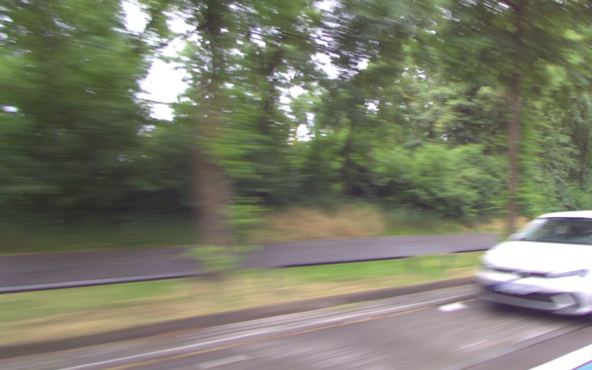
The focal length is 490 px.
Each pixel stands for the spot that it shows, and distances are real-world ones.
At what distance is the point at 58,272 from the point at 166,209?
4.49 m

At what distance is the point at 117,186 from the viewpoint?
14.6m

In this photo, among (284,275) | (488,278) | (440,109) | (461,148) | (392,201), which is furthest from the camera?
(440,109)

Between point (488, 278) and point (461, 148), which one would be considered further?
point (461, 148)

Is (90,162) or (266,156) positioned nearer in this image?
(90,162)

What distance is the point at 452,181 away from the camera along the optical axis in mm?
17726

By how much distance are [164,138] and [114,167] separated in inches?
53.6

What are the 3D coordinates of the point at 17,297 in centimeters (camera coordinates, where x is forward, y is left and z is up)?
(625, 335, -133)

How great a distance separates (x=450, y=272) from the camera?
8.65 m

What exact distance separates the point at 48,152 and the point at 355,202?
9.89 metres

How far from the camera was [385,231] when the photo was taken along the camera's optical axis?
15724mm

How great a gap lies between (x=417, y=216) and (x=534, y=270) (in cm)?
1100

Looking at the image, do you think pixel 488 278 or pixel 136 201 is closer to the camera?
pixel 488 278

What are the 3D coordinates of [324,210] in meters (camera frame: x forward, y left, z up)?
(16.61, -1.01, -0.85)

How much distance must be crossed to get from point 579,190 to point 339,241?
35.9 metres

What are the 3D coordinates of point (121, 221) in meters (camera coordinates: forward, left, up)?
(12.08, 4.10, -0.85)

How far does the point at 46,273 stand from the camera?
26.4 ft

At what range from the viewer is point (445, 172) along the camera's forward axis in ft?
62.7

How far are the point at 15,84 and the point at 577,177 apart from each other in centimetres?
4485

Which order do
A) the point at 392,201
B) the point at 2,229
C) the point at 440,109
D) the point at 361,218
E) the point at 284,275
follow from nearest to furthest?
the point at 284,275, the point at 2,229, the point at 361,218, the point at 392,201, the point at 440,109

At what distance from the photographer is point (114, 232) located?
1137cm

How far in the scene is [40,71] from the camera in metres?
10.5

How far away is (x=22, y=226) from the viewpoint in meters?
11.0
